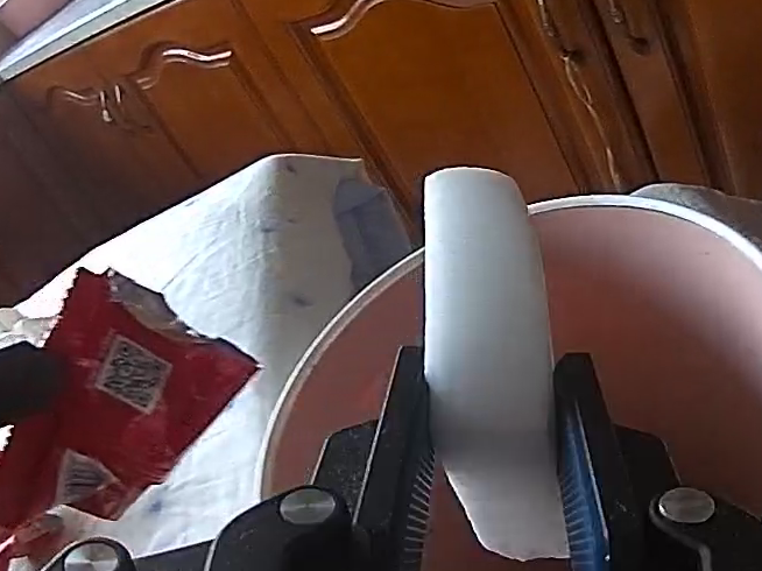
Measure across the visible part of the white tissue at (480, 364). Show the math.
Real span: about 2.1 cm
Edge pixels: (424, 369), (553, 359)
Span in the image = sqrt((553 - 424)^2 + (369 - 359)^2) = 129 px
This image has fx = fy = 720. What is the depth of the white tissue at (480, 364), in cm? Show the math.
Distance = focal length * real span / span in the image = 720 * 2.1 / 129 = 11.7 cm
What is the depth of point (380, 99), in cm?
89.6
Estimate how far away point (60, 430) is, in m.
0.154
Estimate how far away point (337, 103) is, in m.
0.936
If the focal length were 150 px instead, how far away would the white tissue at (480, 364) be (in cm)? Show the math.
Distance = focal length * real span / span in the image = 150 * 2.1 / 129 = 2.4 cm
